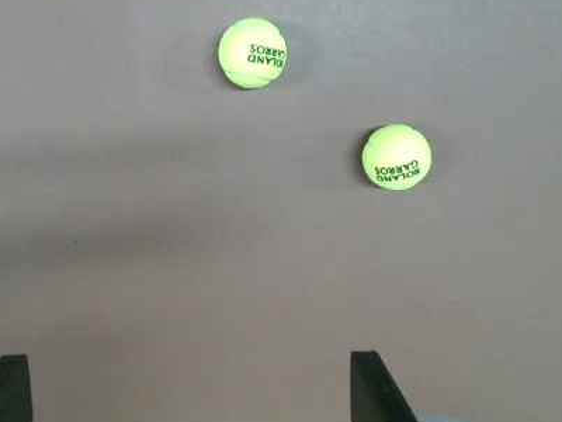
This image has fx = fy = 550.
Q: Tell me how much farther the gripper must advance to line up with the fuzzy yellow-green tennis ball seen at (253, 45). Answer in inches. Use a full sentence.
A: Moving straight along its axis, the tool tip reaches the level of the fuzzy yellow-green tennis ball seen at (253, 45) after 14.5 inches.
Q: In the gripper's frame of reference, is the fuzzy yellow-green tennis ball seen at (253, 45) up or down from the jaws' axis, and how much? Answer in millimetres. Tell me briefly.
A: Move 130 millimetres up.
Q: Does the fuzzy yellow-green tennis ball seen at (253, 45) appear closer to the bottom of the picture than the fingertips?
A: No.
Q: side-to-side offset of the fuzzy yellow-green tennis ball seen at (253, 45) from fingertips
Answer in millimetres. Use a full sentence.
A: Measured sideways from the fingers, the position of the fuzzy yellow-green tennis ball seen at (253, 45) is 40 millimetres to the right.
